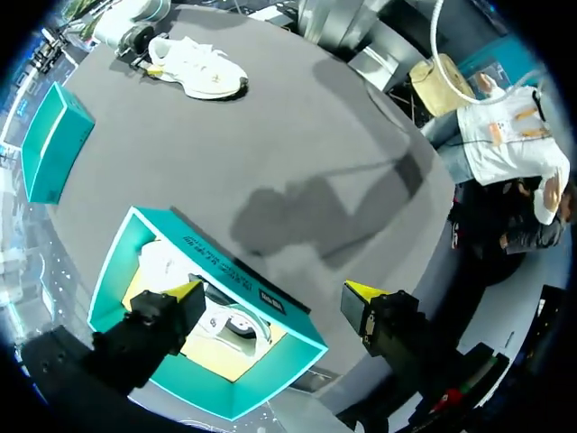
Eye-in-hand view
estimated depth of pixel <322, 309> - 39.2 centimetres
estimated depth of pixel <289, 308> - 33.9 centimetres
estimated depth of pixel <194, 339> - 34.0 centimetres
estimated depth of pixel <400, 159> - 43.1 centimetres
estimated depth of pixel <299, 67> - 39.2 centimetres
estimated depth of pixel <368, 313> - 7.4 centimetres
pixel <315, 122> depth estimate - 39.5 centimetres
